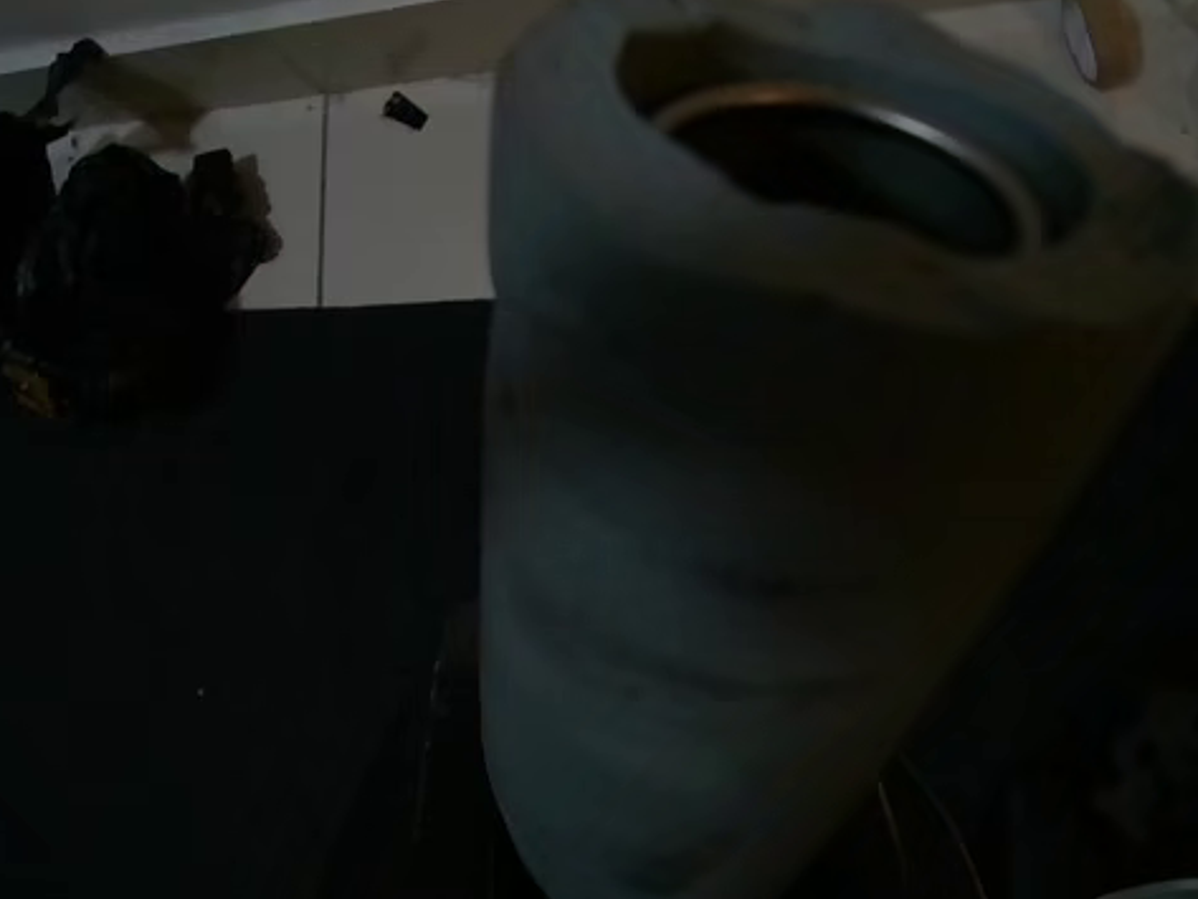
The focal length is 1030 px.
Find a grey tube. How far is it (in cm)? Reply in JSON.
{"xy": [794, 434], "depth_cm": 4.6}
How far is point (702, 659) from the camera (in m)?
0.053
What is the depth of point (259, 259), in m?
0.797
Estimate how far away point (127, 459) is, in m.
0.825
